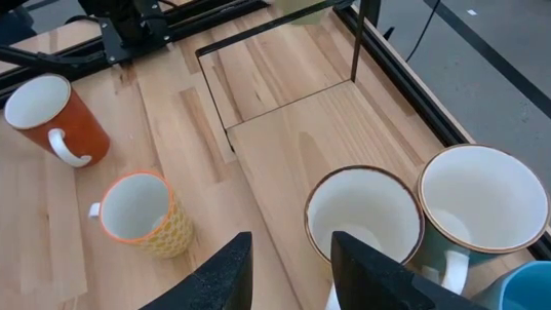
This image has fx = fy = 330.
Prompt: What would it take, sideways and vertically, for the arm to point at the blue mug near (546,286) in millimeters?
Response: 226 mm to the right, 119 mm down

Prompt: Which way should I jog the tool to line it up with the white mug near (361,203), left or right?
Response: right

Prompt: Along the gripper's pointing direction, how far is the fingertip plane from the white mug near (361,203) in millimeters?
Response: 160 mm

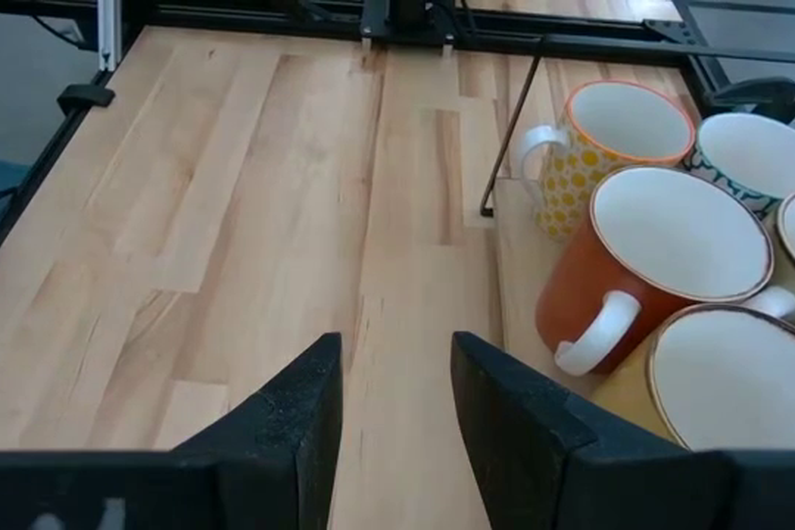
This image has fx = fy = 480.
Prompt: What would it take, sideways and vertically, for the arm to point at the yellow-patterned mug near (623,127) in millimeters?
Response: 188 mm to the right, 30 mm up

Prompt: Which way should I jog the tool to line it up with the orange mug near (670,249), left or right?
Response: right

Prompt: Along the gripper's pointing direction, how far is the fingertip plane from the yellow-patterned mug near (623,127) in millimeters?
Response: 273 mm

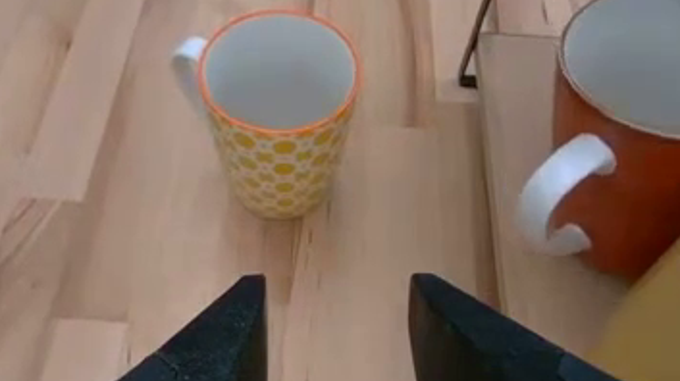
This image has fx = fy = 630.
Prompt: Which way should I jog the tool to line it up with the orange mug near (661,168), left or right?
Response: right

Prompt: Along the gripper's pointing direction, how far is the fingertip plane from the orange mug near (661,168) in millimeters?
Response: 133 mm

